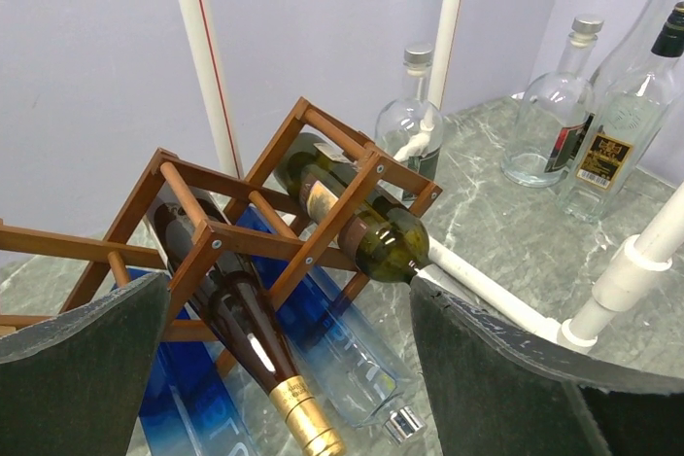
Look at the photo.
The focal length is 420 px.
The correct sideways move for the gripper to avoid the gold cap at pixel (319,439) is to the left.
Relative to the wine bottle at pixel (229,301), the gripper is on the right.
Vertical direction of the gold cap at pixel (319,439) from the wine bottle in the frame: down
